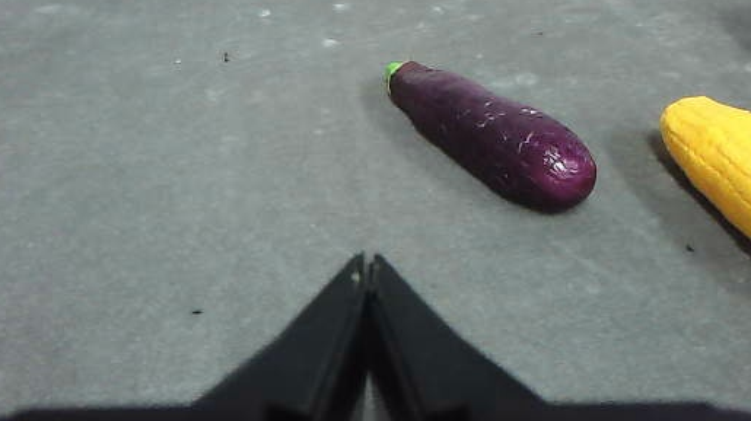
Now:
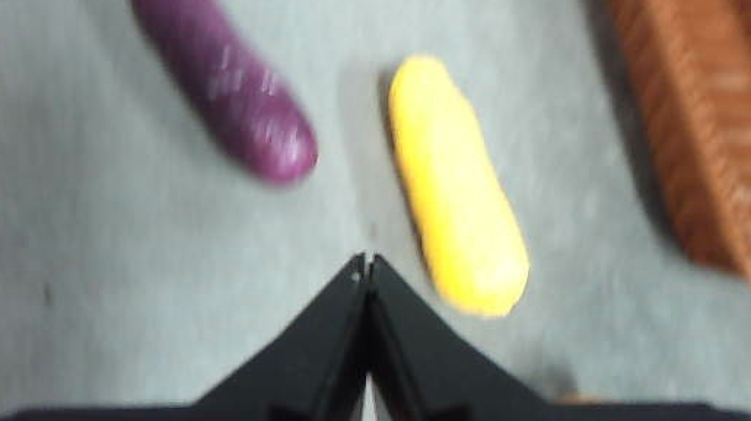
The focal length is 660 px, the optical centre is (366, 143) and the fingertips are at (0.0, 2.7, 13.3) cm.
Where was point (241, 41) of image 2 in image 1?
[499, 98]
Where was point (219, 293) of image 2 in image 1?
[529, 299]
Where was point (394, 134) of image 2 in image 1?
[681, 167]
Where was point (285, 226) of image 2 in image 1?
[585, 247]
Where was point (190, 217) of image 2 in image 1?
[487, 246]
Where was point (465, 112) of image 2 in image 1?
[748, 117]
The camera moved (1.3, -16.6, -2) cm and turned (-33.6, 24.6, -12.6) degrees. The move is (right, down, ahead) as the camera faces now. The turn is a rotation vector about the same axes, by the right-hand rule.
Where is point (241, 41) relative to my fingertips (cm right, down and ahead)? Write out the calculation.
Same point in image 1: (499, 98)
Lens distortion: small
With the camera's turn undone = (499, 98) rotated by (33.6, -24.6, 12.6) degrees = (262, -362)
Shift in y = -362 - 41 = -403 px
Pixels from centre = -362 - 143 = -505 px
Depth = (focal length * move down - pixels from centre * move ahead) / shift = (660 * (-16.6) - (-505) * (-2)) / (-403) = (-10956 - 1010) / (-403) = -11966 / (-403) = 29.7 cm
Right of the camera = (x - centre x) * depth / focal length = (241 - 366) * 29.7 / 660 = -5.6 cm
Down from the camera = (y - centre y) * depth / focal length = (41 - 143) * 29.7 / 660 = -4.6 cm
From the fingertips = (right, down, depth) - fingertips = (-5.6, -4.6, 29.7) - (0.0, 2.7, 13.3) = (-5.6, -7.3, 16.4) cm
Would closing now pinch that exact spot? no
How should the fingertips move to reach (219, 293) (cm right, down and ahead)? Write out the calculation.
Same point in image 1: (529, 299)
Lens distortion: small
With the camera's turn undone = (529, 299) rotated by (33.6, -24.6, 12.6) degrees = (242, -104)
Shift in y = -104 - 293 = -397 px
Pixels from centre = -104 - 143 = -247 px
Depth = (focal length * move down - pixels from centre * move ahead) / shift = (660 * (-16.6) - (-247) * (-2)) / (-397) = (-10956 - 494) / (-397) = -11450 / (-397) = 28.8 cm
Right of the camera = (x - centre x) * depth / focal length = (219 - 366) * 28.8 / 660 = -6.4 cm
Down from the camera = (y - centre y) * depth / focal length = (293 - 143) * 28.8 / 660 = 6.5 cm
From the fingertips = (right, down, depth) - fingertips = (-6.4, 6.5, 28.8) - (0.0, 2.7, 13.3) = (-6.4, 3.8, 15.5) cm
Would closing now pinch that exact spot? no
